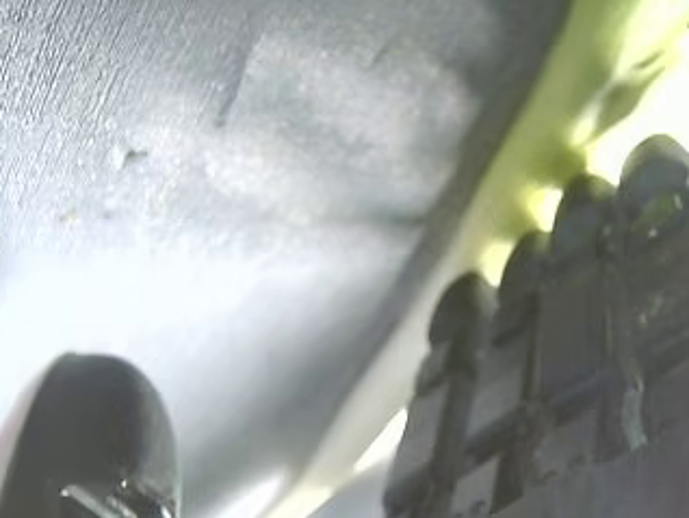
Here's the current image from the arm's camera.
### From where this photo was taken, how far away is pixel [328, 37] in centimeters?
~13.2 centimeters.

### How far away from the viewer does pixel [388, 341] sit in centimeters?
~25.5 centimeters.

### I need to know which is nearer the camera, pixel [92, 306] or pixel [419, 204].
Pixel [92, 306].

### In this picture, how far from the camera is pixel [209, 399] in centimeters?
~22.7 centimeters.

### Say whether pixel [122, 83] is located less than 8 centimeters from the camera that shot this. (Y/N)
N.

### Let me know the depth of pixel [157, 198]. (Unit: centimeters)
~14.5 centimeters.

